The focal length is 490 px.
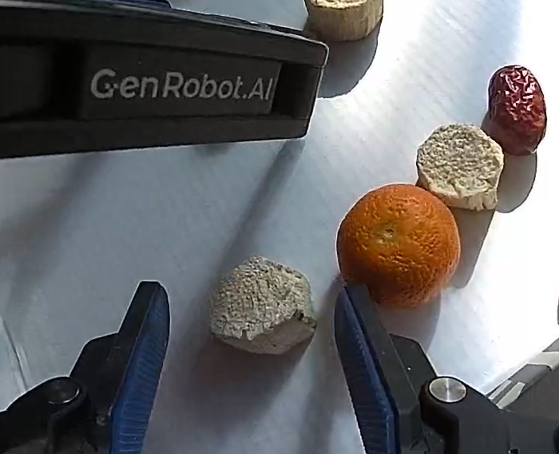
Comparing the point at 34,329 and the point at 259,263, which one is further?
the point at 34,329

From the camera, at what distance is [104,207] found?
0.18 metres

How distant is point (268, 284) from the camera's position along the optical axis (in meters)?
0.13

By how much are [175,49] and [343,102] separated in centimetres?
10.7

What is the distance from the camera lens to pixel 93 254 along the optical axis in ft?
0.56

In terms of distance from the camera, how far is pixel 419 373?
0.09 meters

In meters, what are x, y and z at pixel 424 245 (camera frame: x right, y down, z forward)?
(0.036, 0.005, 0.118)

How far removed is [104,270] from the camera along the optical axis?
16.8 centimetres

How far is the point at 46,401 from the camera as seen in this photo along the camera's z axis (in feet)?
0.24

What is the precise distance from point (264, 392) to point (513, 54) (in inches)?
5.50

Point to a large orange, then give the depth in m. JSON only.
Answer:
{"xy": [398, 245], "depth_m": 0.118}

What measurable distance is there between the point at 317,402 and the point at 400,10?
14.0 centimetres

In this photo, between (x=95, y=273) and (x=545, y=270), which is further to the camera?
(x=95, y=273)

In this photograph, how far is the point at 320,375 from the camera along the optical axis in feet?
0.45

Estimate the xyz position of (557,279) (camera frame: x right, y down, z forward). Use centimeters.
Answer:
(8.2, 1.7, 12.8)

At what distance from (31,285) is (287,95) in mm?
137

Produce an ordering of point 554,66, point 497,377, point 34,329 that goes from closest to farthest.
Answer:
1. point 497,377
2. point 554,66
3. point 34,329

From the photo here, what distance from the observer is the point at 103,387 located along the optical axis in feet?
0.27
